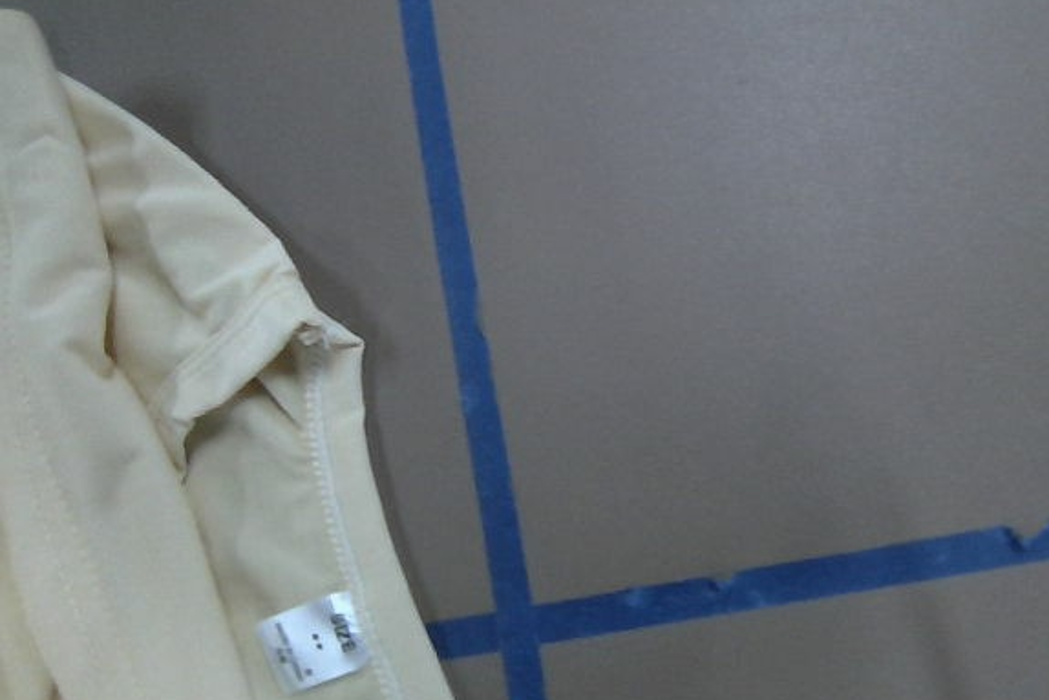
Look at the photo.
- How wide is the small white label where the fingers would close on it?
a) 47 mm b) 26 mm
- b) 26 mm
